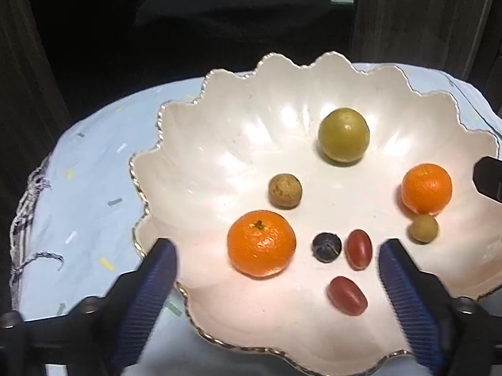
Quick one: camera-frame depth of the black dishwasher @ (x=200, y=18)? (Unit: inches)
Roughly 18.8 in.
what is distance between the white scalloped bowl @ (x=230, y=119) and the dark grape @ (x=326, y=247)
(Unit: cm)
Looks like 14.2 cm.
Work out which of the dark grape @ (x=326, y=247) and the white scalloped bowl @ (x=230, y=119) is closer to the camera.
The nearer one is the dark grape.
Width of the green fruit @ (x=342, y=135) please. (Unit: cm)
Just about 4.6 cm.
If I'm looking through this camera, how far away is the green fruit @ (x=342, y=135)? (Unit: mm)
Depth: 259 mm.
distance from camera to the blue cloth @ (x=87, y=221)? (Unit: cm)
Maybe 23.4 cm.
